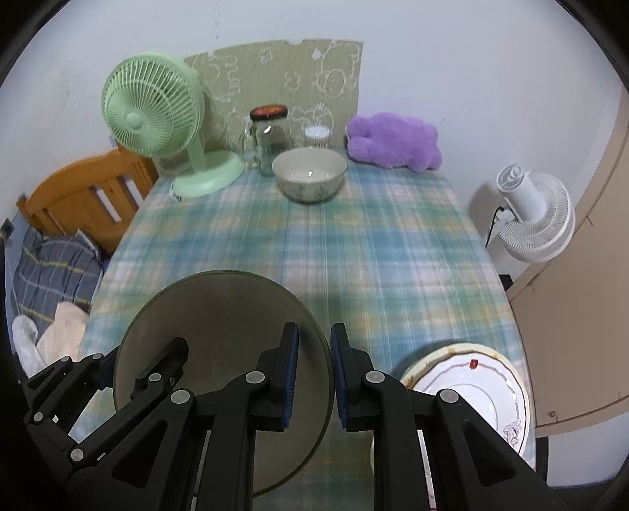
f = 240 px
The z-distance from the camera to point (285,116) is 14.8 inches.
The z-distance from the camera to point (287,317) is 5.0 inches.
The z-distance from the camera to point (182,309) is 5.4 inches.
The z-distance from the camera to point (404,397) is 2.6 inches.
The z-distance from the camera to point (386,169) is 19.4 inches.
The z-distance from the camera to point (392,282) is 12.8 inches.
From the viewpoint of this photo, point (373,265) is 13.5 inches away.
